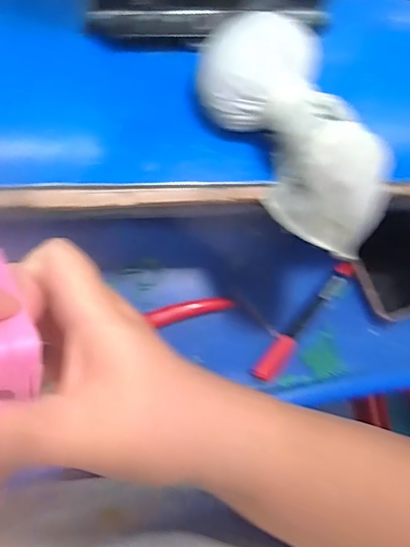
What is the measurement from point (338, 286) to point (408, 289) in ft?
0.303

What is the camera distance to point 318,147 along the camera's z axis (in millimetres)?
242

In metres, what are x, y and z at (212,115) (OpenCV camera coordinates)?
(0.003, -0.097, 0.263)

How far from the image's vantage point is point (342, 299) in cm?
40.9

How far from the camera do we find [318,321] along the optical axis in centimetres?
40.1

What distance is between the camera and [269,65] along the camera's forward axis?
251 millimetres

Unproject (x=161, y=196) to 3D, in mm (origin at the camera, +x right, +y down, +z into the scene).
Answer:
(-29, -50, 272)

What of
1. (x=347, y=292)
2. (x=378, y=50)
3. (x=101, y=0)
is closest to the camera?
(x=101, y=0)

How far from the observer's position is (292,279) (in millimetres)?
410

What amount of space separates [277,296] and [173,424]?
9.47 inches

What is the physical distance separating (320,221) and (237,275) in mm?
159

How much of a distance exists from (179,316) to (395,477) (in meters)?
0.184

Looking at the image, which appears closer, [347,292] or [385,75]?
[385,75]

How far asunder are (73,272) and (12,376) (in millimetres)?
50

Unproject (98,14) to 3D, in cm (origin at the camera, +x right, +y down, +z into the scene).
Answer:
(-6.8, -16.6, 25.9)

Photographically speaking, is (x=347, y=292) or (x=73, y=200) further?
(x=347, y=292)

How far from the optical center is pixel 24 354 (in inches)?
5.77

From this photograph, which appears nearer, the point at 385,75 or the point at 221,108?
the point at 221,108

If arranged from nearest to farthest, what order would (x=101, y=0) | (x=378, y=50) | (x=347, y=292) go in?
(x=101, y=0)
(x=378, y=50)
(x=347, y=292)

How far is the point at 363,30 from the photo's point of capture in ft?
1.006

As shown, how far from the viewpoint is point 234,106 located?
0.828ft

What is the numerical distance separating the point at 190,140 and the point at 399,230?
232 mm

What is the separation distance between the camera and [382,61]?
308 mm
